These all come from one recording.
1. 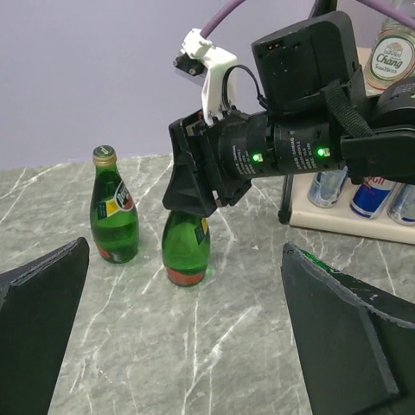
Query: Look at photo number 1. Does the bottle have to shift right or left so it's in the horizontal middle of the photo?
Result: Right
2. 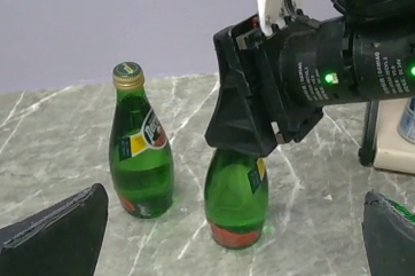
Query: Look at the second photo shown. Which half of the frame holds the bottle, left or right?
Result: Left
